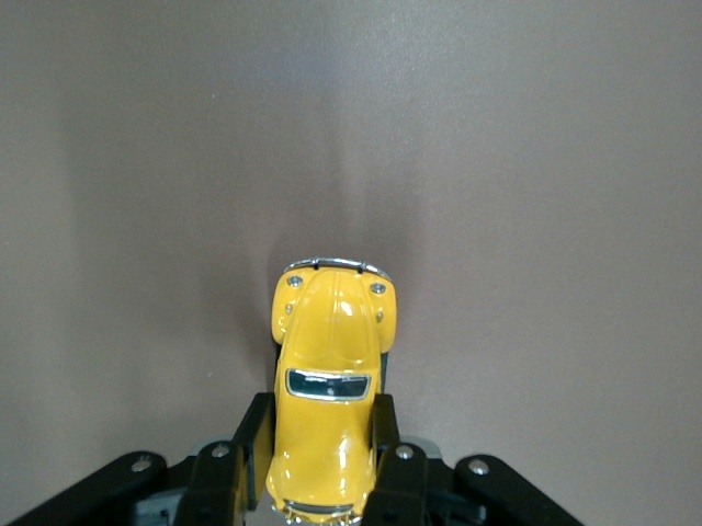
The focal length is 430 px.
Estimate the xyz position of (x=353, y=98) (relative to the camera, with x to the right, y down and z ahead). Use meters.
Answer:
(0.000, -0.065, 0.165)

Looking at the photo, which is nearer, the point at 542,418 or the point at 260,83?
the point at 260,83

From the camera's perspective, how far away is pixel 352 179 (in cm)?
16.9

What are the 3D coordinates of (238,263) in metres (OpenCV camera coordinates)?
(-0.047, 0.000, 0.172)

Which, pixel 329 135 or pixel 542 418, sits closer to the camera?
pixel 329 135

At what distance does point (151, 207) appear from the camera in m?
0.167

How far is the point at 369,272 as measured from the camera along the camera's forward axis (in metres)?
0.172

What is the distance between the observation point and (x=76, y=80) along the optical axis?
16.0cm

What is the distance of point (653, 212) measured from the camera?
17.6cm

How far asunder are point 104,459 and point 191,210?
115mm

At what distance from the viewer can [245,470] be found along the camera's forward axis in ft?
0.395

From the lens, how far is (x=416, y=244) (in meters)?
0.174

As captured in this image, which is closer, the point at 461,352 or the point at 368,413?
the point at 368,413

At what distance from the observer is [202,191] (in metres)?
0.167

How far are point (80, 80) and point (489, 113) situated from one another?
15.8 centimetres

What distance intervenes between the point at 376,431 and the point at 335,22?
0.148 m

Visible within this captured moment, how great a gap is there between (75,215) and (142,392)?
0.254 ft

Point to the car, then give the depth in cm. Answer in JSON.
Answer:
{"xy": [330, 384], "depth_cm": 14.1}
